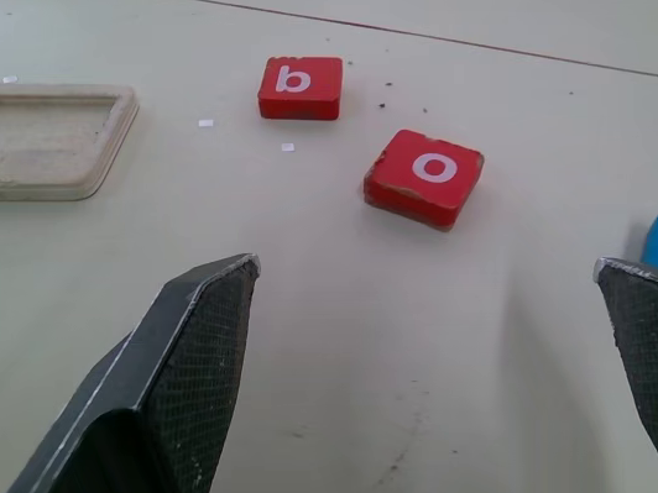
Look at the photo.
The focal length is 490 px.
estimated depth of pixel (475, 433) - 10.8 centimeters
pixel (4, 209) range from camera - 15.3 centimeters
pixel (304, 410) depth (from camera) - 10.7 centimeters
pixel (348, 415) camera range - 10.8 centimeters
